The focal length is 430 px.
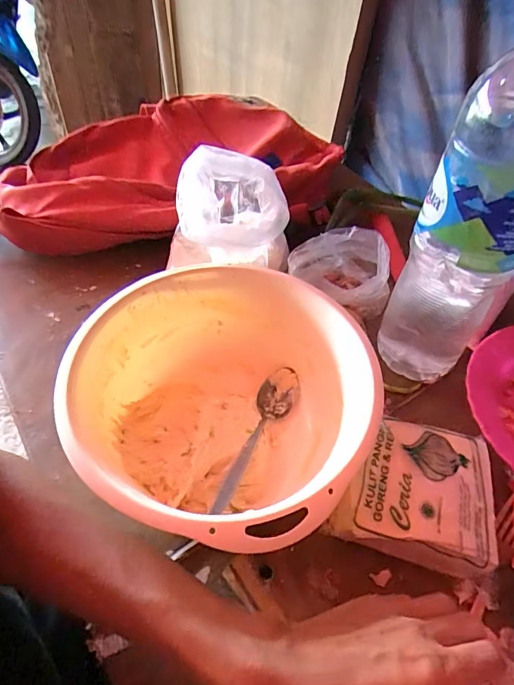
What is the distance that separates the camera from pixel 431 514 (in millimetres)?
325

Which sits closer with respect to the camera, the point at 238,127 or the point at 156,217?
the point at 156,217

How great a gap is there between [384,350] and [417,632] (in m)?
0.294

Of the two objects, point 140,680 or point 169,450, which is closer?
point 140,680

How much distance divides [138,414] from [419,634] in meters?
0.279

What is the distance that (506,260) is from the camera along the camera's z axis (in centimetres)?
32.9

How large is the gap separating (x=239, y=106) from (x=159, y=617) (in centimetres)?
73.5

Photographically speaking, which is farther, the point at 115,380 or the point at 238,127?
the point at 238,127

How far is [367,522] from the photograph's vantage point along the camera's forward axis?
0.320 metres

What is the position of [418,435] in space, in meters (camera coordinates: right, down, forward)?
(0.139, 0.080, 0.372)

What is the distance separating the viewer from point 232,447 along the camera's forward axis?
14.78 inches

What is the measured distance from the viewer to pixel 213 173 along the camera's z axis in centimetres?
49.4

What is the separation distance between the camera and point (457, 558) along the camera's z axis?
0.319 metres

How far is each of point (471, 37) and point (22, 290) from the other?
92.9cm

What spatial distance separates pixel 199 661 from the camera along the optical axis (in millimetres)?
232

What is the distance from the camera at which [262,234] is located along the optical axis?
447 mm

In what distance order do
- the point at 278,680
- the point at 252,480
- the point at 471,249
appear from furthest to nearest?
the point at 252,480 > the point at 471,249 > the point at 278,680

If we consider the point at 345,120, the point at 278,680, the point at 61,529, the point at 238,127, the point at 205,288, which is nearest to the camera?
the point at 278,680

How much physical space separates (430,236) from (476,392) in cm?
17.2

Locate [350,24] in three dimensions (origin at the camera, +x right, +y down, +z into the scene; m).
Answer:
(0.221, -0.750, 1.018)

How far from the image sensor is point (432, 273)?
37.7cm

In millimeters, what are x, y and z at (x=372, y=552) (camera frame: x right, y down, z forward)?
(92, 168, 345)

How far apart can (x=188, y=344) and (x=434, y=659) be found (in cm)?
32.2
